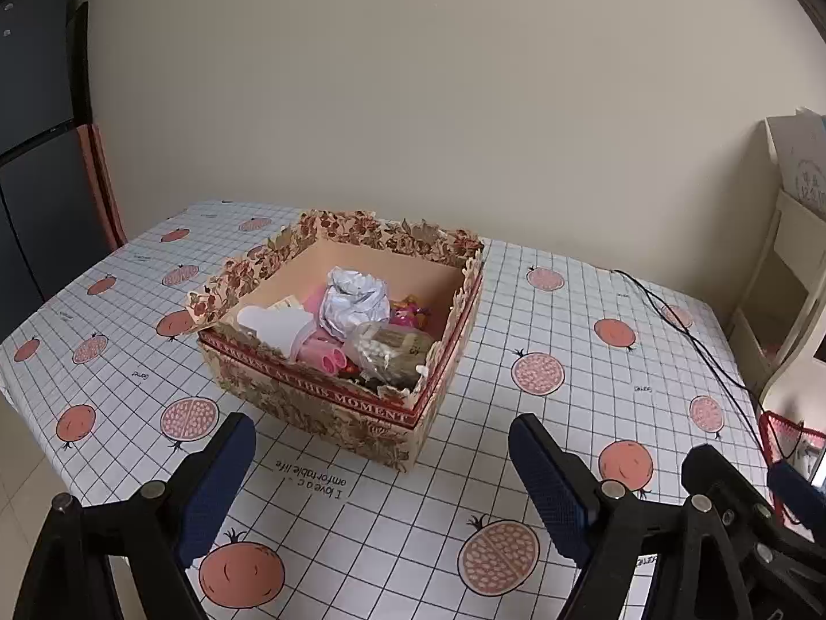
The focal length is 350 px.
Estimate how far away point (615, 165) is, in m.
0.467
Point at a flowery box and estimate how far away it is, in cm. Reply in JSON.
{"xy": [324, 409], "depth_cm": 26.7}
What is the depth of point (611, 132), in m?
0.438
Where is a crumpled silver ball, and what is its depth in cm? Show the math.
Pixel: (356, 300)
Endpoints: (323, 299), (389, 316)
Span in pixels = sqrt((389 - 323)^2 + (316 - 299)^2) = 68 px
Physical span: about 8.1 cm
Distance = focal length * physical span / span in pixels = 350 * 8.1 / 68 = 41.7 cm
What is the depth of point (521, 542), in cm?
22.6
